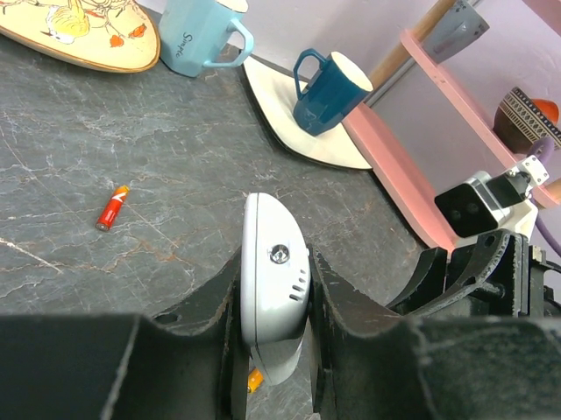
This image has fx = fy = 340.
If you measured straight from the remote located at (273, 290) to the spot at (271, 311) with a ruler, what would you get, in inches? about 0.2 in
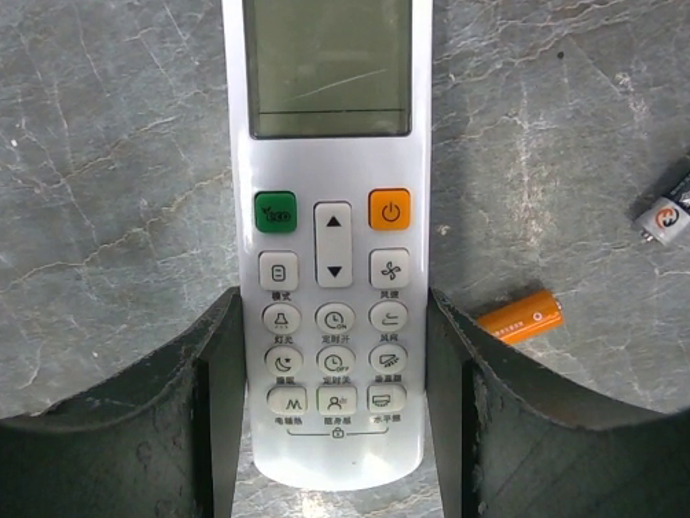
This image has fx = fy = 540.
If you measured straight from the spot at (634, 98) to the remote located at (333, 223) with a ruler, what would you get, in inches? about 3.2 in
